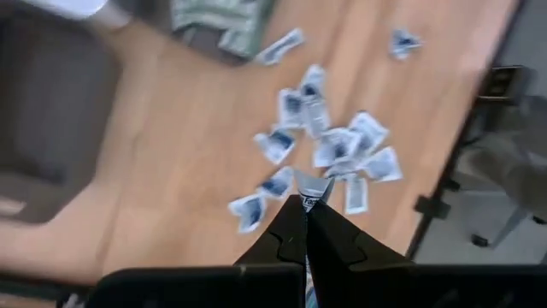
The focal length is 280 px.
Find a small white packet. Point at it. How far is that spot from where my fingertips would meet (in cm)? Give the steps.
Where the fingertips would meet: at (301, 205), depth ≈ 11.0 cm
Small white packet: at (380, 166), depth ≈ 38.5 cm
Ahead = object depth − fingertip depth = 38.5 − 11.0 = 27.5 cm
Right of the fingertips ≈ 13.6 cm
Down from the fingertips ≈ -0.6 cm
Total distance = √(ahead² + right² + down²) = √(27.5² + 13.6² + (-0.6)²) = 30.7 cm
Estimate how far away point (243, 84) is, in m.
0.338
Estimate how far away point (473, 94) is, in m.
0.397
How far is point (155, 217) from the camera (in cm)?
34.9
